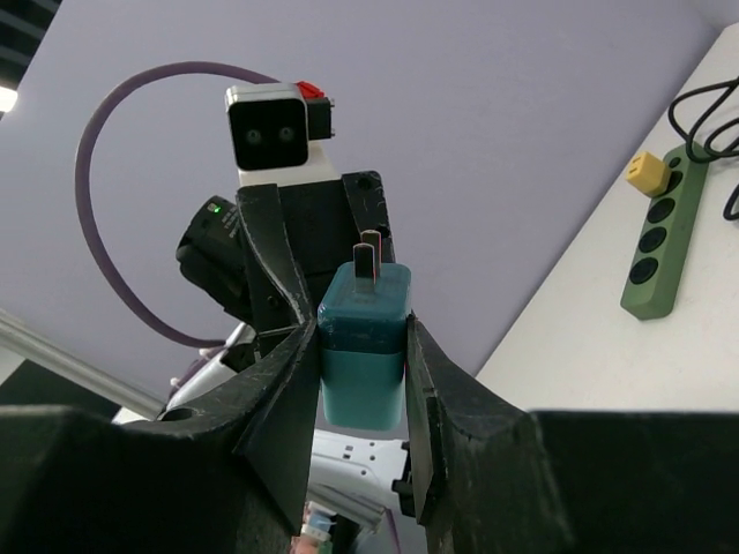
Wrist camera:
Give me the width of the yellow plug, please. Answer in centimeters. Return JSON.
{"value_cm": 5.2}
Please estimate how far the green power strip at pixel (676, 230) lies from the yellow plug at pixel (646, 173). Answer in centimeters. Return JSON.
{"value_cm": 8.4}
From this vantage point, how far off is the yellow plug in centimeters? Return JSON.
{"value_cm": 55.8}
